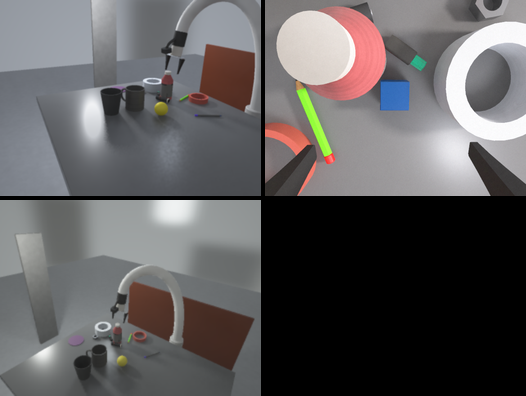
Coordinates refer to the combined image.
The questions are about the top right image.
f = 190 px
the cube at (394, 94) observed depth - 19 centimeters
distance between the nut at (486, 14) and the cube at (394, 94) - 13 centimeters
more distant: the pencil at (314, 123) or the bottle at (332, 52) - the pencil
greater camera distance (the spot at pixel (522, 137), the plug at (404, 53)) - the spot at pixel (522, 137)
